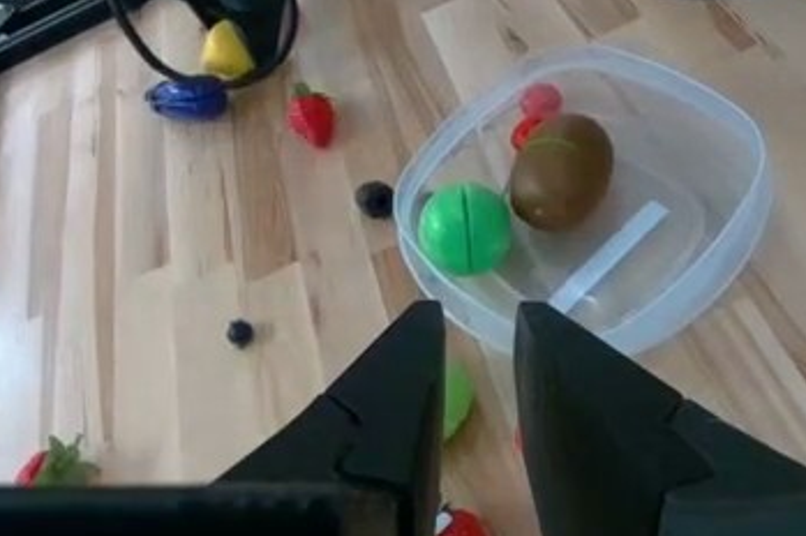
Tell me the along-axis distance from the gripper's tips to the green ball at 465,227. About 9.9 inches.
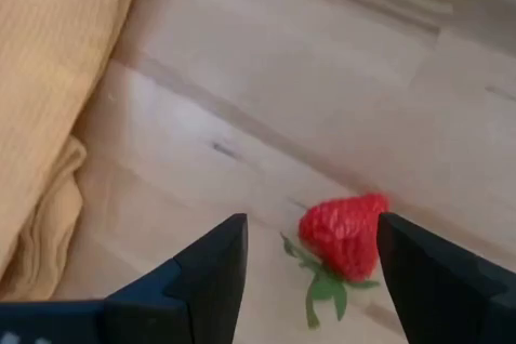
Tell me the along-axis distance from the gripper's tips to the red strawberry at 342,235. About 0.6 inches.
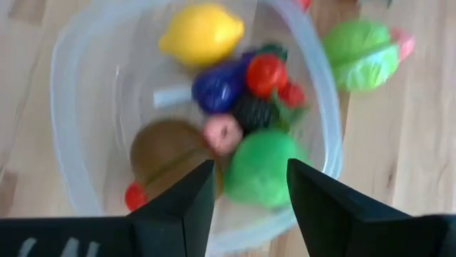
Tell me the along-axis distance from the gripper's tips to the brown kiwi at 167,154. About 1.0 inches.
